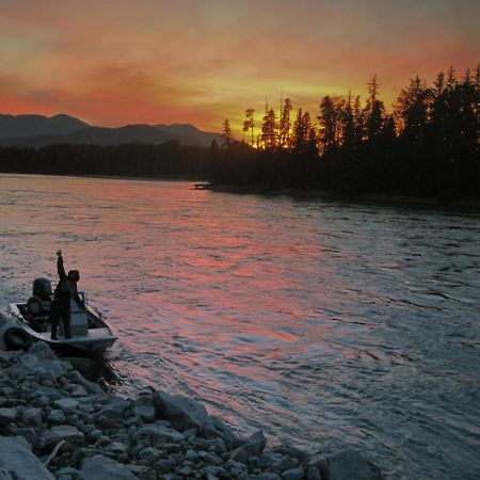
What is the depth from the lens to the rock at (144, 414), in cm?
873.4
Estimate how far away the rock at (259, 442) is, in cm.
851.6
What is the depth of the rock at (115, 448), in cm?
710.9
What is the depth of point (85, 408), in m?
8.55
